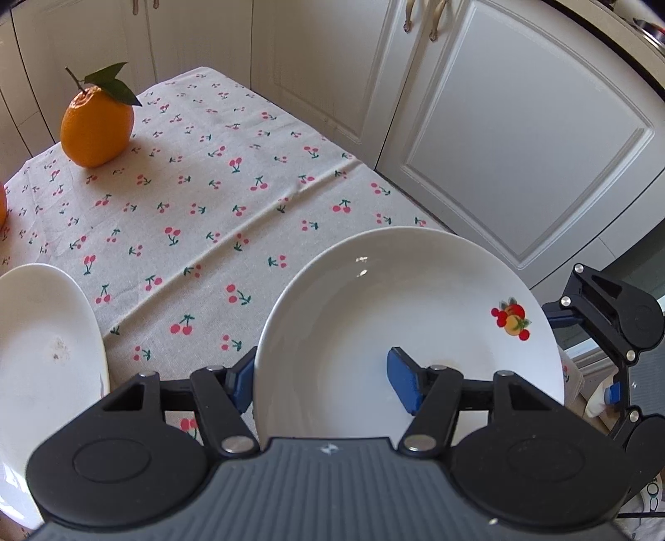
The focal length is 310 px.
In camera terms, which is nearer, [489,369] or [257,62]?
[489,369]

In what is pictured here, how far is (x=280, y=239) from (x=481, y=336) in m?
0.154

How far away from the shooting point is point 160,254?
0.670ft

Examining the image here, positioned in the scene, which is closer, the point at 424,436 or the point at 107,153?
the point at 424,436

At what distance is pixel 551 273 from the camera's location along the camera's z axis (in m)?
0.663

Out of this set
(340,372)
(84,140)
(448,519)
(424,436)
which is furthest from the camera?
(84,140)

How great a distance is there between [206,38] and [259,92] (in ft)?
1.127

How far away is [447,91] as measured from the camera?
579 mm

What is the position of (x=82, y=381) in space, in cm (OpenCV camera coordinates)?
(-16.5, 6.8, 14.9)

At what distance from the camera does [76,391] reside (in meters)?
0.145

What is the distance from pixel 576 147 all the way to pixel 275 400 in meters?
0.689

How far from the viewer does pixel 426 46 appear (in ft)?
1.729

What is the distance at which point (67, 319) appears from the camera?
0.525ft

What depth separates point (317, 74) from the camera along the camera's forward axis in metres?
0.798

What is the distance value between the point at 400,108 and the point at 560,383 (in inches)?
29.75

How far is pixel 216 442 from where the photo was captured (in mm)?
60

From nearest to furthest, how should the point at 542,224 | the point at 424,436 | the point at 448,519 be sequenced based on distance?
the point at 448,519, the point at 424,436, the point at 542,224

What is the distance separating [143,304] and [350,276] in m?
0.138

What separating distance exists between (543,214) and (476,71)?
0.360 meters

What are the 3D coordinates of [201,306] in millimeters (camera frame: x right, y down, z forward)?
(-84, 18, 191)

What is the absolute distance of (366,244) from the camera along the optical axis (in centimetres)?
16.2

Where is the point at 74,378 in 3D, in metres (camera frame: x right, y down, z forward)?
(-0.172, 0.067, 0.148)

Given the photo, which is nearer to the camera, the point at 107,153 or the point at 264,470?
the point at 264,470
